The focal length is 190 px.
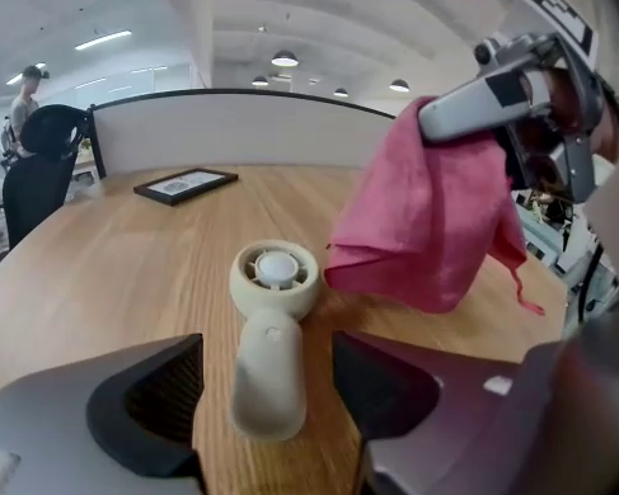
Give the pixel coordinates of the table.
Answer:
(98, 291)

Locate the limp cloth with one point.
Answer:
(428,216)

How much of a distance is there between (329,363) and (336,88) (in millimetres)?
7494

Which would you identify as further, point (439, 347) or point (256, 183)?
point (256, 183)

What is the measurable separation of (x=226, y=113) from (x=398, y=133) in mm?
622

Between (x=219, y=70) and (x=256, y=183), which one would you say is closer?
(x=256, y=183)

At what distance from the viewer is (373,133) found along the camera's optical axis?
738mm

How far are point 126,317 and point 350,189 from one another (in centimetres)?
53.0

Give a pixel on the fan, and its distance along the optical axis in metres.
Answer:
(276, 278), 0.141 metres

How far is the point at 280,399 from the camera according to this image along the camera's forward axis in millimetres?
81

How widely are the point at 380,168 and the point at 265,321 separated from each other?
0.13 meters

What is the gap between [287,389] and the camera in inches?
3.40

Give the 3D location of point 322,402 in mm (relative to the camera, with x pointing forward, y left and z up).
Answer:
(109, -12, -104)

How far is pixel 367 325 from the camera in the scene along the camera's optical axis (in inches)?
6.67

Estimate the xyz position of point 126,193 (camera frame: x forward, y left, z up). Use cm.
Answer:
(31.7, 42.6, 13.1)

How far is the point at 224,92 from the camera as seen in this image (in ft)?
1.53

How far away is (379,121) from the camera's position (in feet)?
2.35

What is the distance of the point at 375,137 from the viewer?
0.75 meters

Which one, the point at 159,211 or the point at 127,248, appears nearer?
the point at 127,248

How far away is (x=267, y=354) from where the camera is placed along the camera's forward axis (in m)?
0.10
